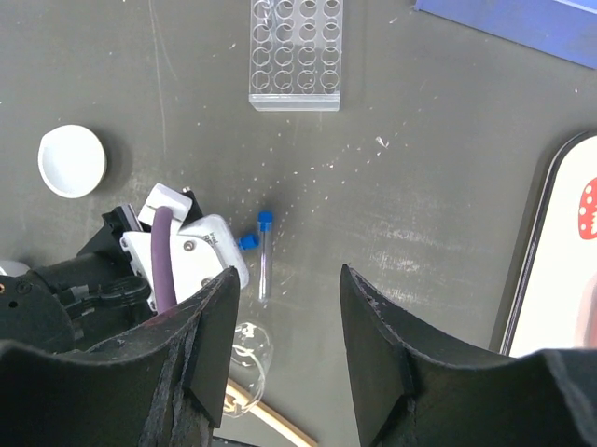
What is the direct line distance between the tray at 569,242 and the point at 226,427?
[1] 36 centimeters
[2] 94 centimeters
[3] 58 centimeters
[4] 22 centimeters
[1] 36 centimeters
Which one is less deep in the scene, the point at 384,15 or the point at 131,252?
[1] the point at 384,15
[2] the point at 131,252
[2] the point at 131,252
What depth would a depth sensor at the camera report for the tray at 569,242?
[1] 17 centimeters
[2] 5 centimeters
[3] 32 centimeters
[4] 9 centimeters
[3] 32 centimeters
i need the depth for the point at 13,126
[1] 154 centimeters
[2] 74 centimeters
[3] 36 centimeters
[3] 36 centimeters
Camera distance of the point at 275,175?
[1] 59 centimeters
[2] 19 centimeters
[3] 104 centimeters
[4] 34 centimeters
[4] 34 centimeters
What's the range from the camera to the point at 147,14?
[1] 8 centimeters
[2] 34 centimeters
[3] 4 centimeters
[4] 16 centimeters
[2] 34 centimeters
